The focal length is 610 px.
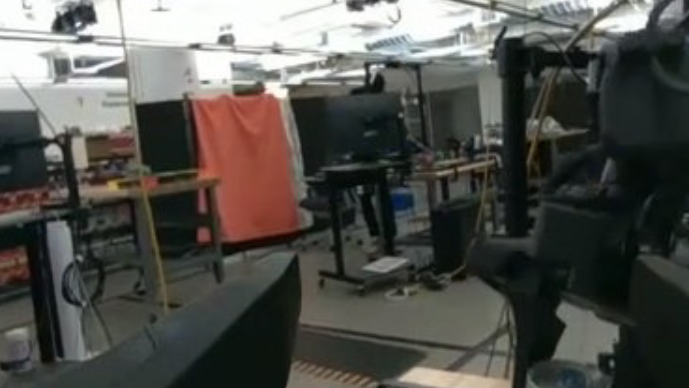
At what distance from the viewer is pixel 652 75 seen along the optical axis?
316 millimetres

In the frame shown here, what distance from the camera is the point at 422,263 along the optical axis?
4754 millimetres

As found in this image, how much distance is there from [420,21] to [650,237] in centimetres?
538.3

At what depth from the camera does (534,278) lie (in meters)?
0.385

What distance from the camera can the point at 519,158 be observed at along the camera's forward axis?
1.183 metres

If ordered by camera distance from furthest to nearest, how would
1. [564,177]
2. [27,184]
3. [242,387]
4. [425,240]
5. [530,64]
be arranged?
[425,240]
[27,184]
[530,64]
[564,177]
[242,387]

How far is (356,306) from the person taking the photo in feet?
13.848

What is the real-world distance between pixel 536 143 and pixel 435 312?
2786 mm

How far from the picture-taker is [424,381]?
91.1 centimetres

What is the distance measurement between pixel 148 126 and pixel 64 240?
1784 millimetres

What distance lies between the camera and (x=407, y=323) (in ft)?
12.303

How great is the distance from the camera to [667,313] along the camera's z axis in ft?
0.290

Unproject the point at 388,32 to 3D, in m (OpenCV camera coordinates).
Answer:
(0.413, -1.479, 5.513)

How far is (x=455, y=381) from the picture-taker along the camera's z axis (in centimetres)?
88.8

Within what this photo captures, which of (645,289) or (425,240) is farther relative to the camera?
(425,240)

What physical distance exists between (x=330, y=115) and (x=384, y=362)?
195.3cm

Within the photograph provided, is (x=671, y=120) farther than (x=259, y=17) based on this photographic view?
No

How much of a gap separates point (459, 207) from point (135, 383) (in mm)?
4690

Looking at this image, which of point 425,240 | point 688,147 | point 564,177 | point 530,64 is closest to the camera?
point 688,147

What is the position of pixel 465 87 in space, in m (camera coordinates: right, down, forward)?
(1.093, -0.961, 5.349)

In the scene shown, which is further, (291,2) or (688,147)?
(291,2)

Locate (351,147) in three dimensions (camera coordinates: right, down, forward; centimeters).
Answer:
(6.1, -35.3, 456.3)

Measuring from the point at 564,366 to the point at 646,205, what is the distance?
0.116m
